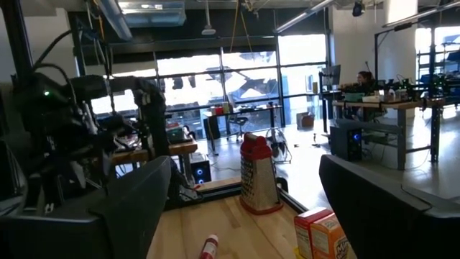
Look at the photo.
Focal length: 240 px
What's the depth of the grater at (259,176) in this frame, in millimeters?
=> The camera is 729 millimeters from the grater at (259,176).
